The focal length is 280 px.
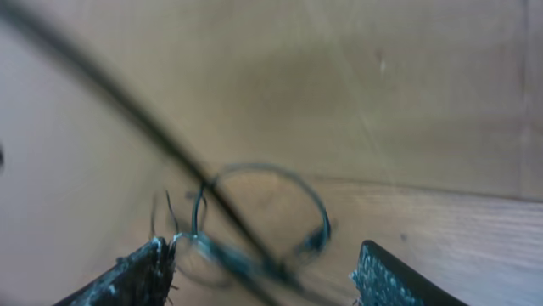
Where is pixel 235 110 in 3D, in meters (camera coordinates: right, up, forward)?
(-0.055, 0.068, 0.453)

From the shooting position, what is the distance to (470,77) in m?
0.229

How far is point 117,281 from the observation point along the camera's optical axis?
6.2 cm

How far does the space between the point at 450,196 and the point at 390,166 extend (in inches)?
3.32

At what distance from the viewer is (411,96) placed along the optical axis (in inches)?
10.68

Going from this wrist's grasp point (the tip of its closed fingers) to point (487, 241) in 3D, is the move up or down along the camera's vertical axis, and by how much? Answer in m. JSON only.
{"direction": "down", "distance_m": 0.069}

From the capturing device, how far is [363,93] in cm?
29.6

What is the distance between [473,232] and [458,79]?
0.201 meters

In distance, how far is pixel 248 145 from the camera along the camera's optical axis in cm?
54.9

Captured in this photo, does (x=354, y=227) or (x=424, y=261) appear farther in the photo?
(x=354, y=227)

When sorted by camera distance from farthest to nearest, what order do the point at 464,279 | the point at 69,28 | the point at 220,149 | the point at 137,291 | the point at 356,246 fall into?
the point at 220,149 > the point at 69,28 > the point at 356,246 > the point at 464,279 > the point at 137,291

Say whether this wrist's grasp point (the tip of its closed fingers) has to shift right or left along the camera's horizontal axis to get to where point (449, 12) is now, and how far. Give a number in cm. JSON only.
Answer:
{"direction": "right", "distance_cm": 13.0}

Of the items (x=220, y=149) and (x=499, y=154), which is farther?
(x=220, y=149)

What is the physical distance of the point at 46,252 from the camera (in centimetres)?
69.6

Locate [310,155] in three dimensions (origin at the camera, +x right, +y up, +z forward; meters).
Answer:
(0.069, -0.008, 0.465)

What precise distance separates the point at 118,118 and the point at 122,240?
354mm

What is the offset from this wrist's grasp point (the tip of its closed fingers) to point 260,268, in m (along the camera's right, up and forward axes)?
(-0.015, -0.164, 0.373)

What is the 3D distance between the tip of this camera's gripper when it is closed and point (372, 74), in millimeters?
232

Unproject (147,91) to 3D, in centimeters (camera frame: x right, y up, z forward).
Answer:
(-24.6, 12.1, 55.3)

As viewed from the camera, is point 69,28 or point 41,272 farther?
point 41,272

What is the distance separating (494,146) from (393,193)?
0.516 ft

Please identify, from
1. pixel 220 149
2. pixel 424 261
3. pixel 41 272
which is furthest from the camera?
pixel 41 272

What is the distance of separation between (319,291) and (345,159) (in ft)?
0.642

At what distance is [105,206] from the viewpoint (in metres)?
0.792

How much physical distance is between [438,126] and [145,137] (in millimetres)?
799

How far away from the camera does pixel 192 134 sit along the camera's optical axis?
25.45 inches

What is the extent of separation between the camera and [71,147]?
72.6 centimetres
